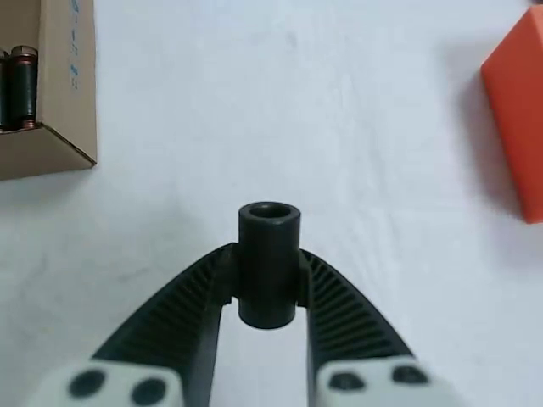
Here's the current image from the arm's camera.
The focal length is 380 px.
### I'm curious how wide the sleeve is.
21 mm

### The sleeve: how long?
44 mm

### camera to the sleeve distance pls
120 mm

